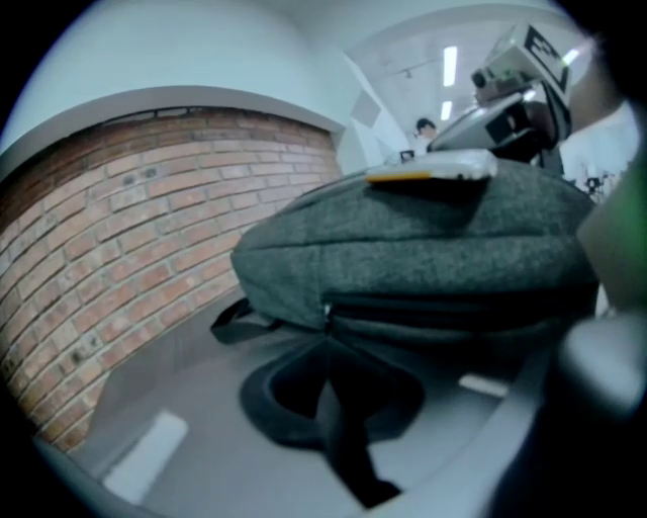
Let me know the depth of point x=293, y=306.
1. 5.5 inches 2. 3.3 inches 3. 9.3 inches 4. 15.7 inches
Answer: 1. 5.5 inches
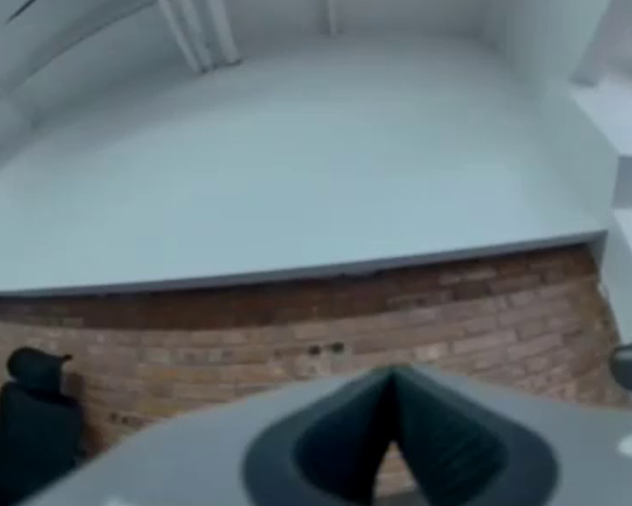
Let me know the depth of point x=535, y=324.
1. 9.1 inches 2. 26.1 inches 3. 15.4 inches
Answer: 2. 26.1 inches
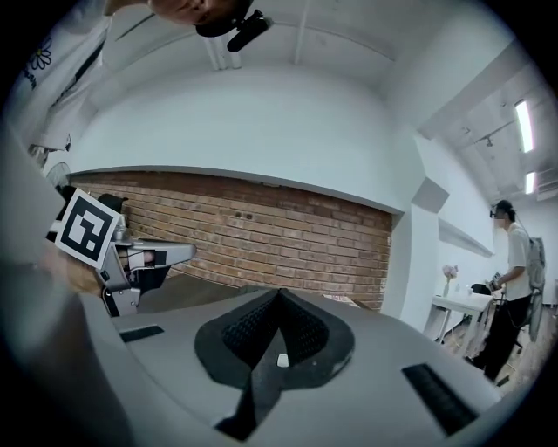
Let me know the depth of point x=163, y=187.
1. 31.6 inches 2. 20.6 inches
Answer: 1. 31.6 inches
